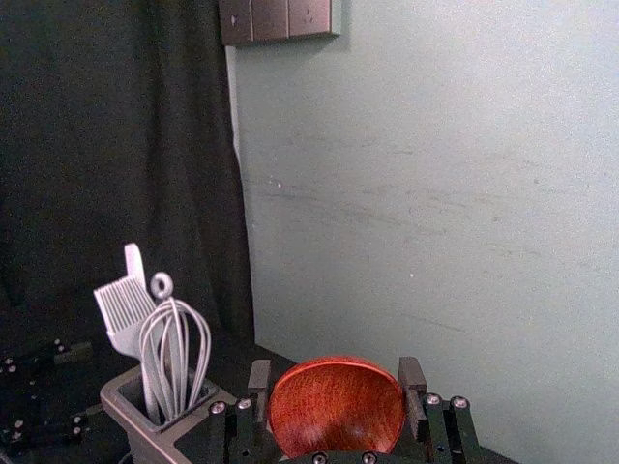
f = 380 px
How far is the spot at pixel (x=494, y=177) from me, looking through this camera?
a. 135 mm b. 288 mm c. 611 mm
c
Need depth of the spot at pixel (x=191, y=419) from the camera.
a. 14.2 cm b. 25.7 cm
b
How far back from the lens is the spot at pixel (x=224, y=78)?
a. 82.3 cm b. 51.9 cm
a
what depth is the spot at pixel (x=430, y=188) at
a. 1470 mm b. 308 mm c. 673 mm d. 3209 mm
c
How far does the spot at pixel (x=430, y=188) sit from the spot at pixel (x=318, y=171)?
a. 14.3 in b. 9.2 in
b
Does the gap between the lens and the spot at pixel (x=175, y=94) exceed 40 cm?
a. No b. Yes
b
